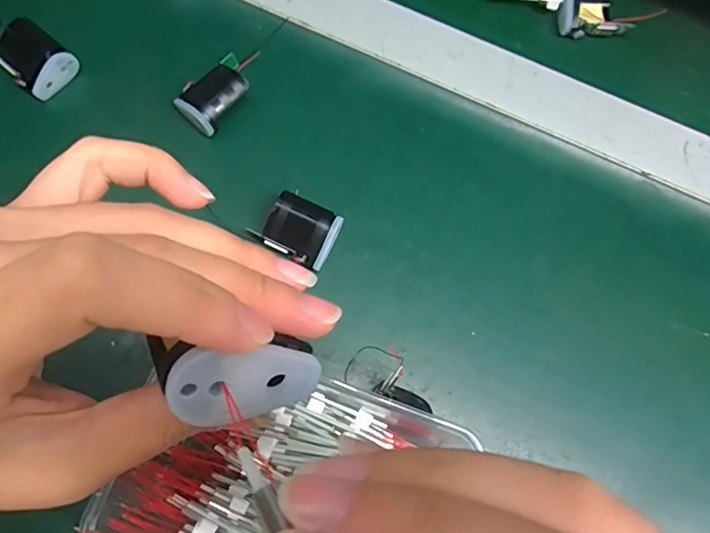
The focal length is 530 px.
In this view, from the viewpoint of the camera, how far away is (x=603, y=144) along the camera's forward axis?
1.190ft

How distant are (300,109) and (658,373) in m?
0.282

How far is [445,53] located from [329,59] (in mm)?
82

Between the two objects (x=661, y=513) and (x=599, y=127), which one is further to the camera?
(x=599, y=127)

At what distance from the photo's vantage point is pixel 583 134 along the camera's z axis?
0.365m

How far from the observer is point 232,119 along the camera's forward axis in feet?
1.176

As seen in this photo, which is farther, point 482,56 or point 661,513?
point 482,56

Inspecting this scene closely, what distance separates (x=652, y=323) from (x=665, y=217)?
72 millimetres

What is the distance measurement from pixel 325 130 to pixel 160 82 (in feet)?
0.380

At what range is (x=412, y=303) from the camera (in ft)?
1.077

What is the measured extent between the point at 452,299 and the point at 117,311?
0.257 metres

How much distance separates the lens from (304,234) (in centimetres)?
31.9

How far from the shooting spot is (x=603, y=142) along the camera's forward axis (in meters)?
0.363

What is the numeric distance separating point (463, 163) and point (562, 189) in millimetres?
68

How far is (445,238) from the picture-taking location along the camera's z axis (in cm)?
34.0

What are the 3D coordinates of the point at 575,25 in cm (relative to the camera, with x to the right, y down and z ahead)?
(16.0, -17.4, 38.5)

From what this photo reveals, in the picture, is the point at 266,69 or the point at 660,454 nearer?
the point at 660,454

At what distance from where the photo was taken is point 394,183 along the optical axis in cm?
35.0

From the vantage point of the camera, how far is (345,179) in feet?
1.150

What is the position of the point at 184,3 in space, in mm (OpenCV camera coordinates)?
(-122, -188, 381)

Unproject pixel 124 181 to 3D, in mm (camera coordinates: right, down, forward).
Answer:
(-65, -24, 150)
